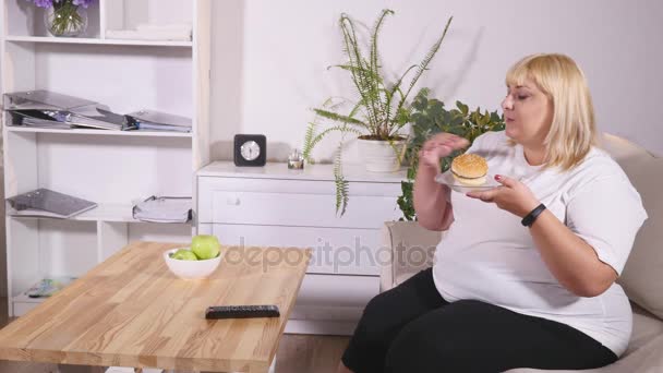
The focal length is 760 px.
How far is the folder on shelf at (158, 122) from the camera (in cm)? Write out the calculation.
Opposite edges: (126, 118), (192, 122)
Real size: about 27.3 cm
Size in pixels = sqrt((192 - 126)^2 + (122 - 118)^2) = 66 px
Depth = focal length * real size / size in pixels = 760 * 27.3 / 66 = 314.4 cm
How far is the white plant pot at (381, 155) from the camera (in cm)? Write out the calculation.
Opposite edges: (357, 152), (404, 152)
Real size: about 19.3 cm
Size in pixels = 404 - 357 = 47 px
Depth = focal length * real size / size in pixels = 760 * 19.3 / 47 = 312.1 cm
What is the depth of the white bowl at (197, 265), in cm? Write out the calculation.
Opposite edges: (163, 255), (220, 263)
Real size: about 15.2 cm
Size in pixels = sqrt((220 - 163)^2 + (263 - 255)^2) = 58 px
Depth = focal length * real size / size in pixels = 760 * 15.2 / 58 = 199.2 cm
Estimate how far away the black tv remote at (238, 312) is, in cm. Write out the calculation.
Opposite edges: (205, 312), (279, 310)
Real size: about 17.3 cm
Size in pixels = sqrt((279 - 205)^2 + (312 - 310)^2) = 74 px
Depth = focal length * real size / size in pixels = 760 * 17.3 / 74 = 177.7 cm
